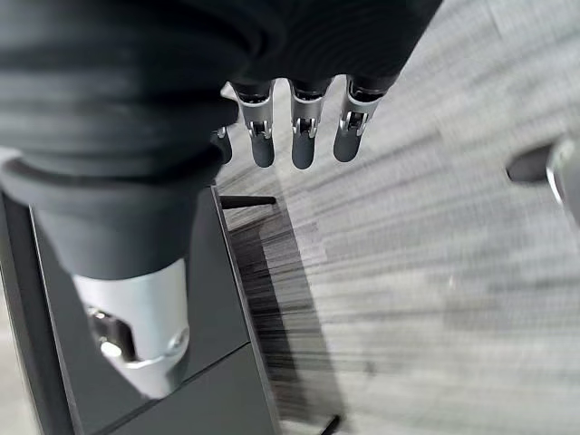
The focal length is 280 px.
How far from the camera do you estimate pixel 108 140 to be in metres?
0.05

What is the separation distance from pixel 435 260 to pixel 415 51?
0.41 m

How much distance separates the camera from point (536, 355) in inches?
19.47

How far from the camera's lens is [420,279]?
1.961ft

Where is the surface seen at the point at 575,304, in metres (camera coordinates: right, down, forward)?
(0.481, 0.116, 0.453)

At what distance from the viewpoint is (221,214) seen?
60.5cm

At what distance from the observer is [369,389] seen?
710 mm

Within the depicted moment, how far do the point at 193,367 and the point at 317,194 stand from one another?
474 millimetres

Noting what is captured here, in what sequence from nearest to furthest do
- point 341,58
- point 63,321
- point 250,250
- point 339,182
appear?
point 341,58 → point 63,321 → point 339,182 → point 250,250

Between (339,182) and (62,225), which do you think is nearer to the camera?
(62,225)

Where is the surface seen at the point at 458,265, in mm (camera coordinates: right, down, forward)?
(350, 66, 552)

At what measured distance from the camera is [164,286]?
0.238 feet

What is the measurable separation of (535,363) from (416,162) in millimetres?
414

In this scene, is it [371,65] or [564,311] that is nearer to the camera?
[371,65]

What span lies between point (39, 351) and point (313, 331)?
0.61 m

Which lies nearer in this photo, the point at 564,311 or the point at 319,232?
the point at 564,311

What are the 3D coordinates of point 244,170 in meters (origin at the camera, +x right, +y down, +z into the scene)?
(-0.098, -0.189, 0.889)

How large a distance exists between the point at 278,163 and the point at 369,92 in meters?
0.69

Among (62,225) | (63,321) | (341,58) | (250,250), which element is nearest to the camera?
(62,225)

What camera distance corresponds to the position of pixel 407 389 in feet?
2.12

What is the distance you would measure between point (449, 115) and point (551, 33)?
6.71 inches

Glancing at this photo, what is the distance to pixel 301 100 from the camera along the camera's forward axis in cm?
14.0

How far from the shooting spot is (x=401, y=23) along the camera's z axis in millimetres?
71
